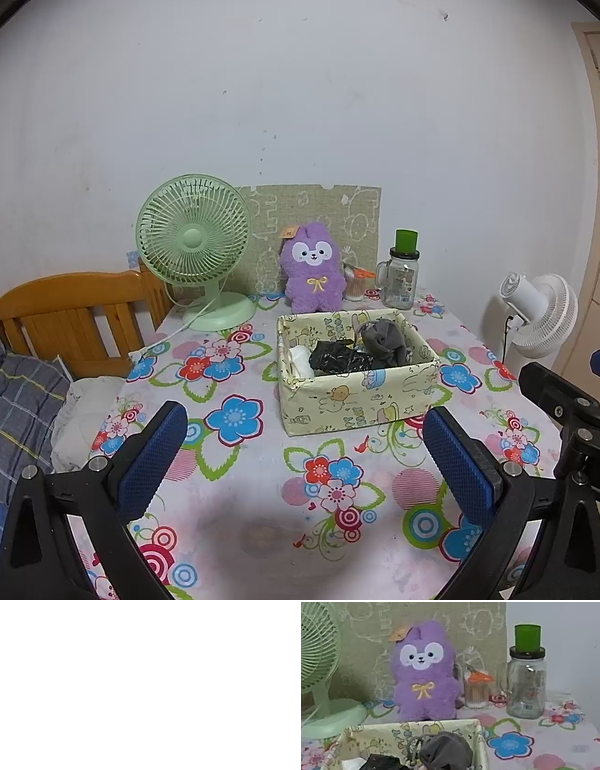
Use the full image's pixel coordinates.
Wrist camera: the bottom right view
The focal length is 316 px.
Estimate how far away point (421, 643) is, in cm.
64.6
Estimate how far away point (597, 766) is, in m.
0.481
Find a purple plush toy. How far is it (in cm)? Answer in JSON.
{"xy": [423, 673], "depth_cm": 62.2}
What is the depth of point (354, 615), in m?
0.674
